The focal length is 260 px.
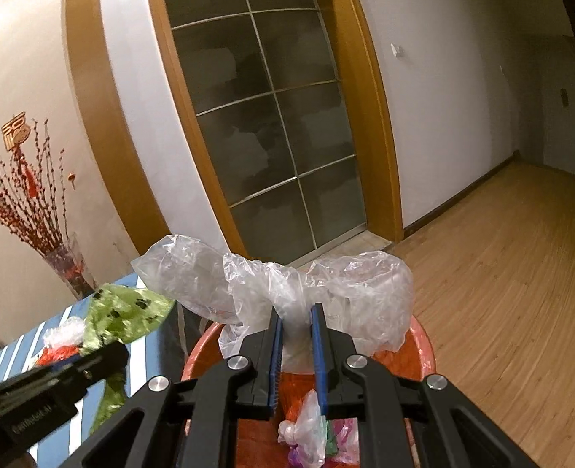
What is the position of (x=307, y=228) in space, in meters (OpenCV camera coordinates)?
(0.123, -0.035, 1.642)

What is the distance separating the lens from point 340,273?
14.0 centimetres

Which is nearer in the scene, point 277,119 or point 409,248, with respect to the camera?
point 277,119

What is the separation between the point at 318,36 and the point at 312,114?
53.2 centimetres

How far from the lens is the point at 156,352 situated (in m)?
0.297

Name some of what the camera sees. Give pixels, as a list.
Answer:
- glass-paned door (265, 121)
- clear plastic bag (342, 285)

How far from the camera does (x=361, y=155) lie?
1.552 meters

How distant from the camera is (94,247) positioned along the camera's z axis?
0.849m

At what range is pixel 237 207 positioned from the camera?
139.9cm

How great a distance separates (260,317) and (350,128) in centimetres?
164.6

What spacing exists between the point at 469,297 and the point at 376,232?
0.838 m

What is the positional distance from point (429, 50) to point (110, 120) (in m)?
1.914

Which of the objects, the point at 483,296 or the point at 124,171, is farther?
the point at 483,296

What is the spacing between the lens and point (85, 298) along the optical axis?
0.493 meters

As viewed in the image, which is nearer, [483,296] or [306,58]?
[483,296]

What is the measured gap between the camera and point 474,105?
165.9 centimetres

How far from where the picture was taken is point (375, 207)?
1.657 m

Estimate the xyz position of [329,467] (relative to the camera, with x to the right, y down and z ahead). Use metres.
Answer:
(0.056, 0.336, 0.258)
